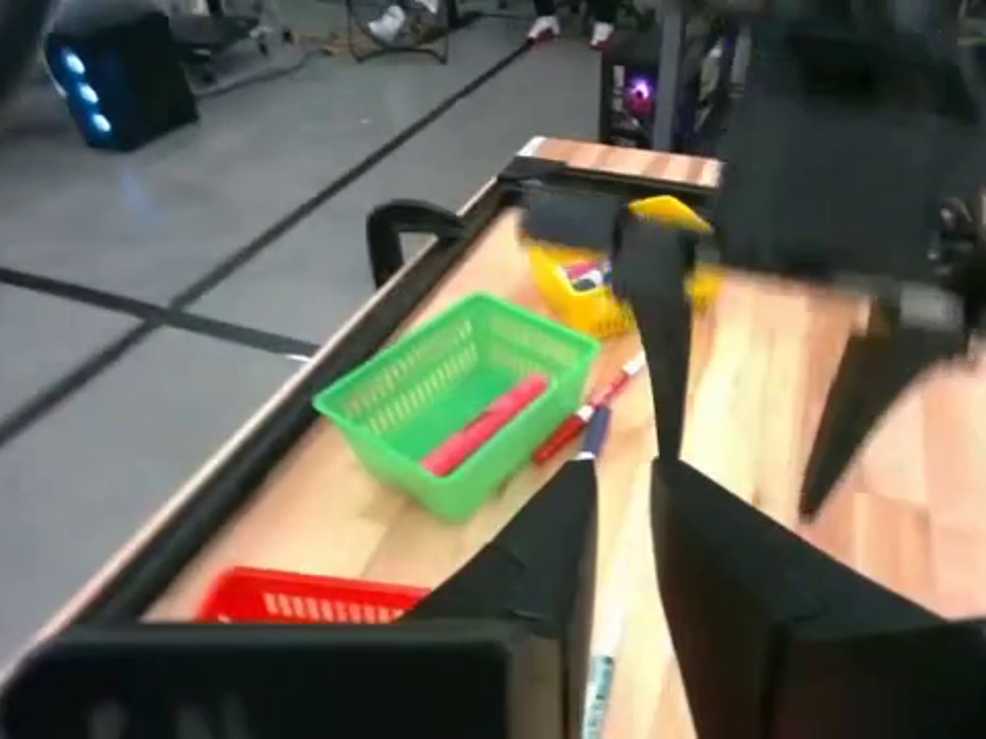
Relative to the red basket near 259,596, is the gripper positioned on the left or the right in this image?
Right.
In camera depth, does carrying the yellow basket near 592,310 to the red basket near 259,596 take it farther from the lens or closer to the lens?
Closer.
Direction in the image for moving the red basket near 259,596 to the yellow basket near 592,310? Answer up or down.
Up.
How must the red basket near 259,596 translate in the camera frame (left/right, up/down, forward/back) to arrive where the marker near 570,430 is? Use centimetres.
Right: 15 centimetres / up: 7 centimetres / forward: 14 centimetres.
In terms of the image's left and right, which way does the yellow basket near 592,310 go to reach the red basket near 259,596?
Left.
